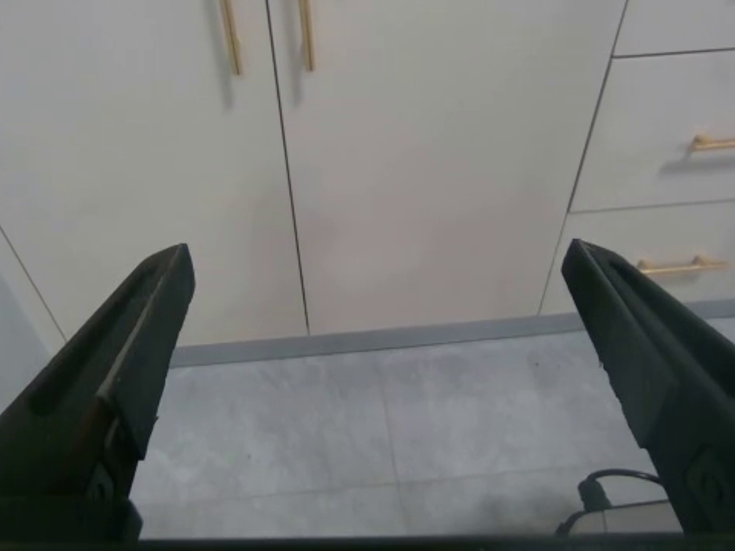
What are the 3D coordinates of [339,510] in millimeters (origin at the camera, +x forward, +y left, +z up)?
(734, 43, -352)

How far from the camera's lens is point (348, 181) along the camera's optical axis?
688 millimetres

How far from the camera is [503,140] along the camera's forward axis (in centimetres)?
67.7

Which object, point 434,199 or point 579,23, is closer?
point 579,23

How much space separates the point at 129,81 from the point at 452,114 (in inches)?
15.53

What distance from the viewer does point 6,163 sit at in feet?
1.96

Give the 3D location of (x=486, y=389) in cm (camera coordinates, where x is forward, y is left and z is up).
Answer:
(91.0, -21.5, -20.8)

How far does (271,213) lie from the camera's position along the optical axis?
0.70 metres

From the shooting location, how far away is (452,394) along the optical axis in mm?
906

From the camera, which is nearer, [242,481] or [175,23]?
[175,23]

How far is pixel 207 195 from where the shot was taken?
2.195 feet

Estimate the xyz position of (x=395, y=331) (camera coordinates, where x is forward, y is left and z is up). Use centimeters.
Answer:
(96.4, -5.3, -10.8)

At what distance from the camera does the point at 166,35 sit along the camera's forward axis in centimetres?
53.7

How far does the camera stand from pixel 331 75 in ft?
1.94

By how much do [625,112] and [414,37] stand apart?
12.22 inches

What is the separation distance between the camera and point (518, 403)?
88.6cm

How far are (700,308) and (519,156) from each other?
0.59 m

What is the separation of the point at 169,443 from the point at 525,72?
0.78 meters

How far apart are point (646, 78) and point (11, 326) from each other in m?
0.95

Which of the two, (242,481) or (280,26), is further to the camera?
(242,481)

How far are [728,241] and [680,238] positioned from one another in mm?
96
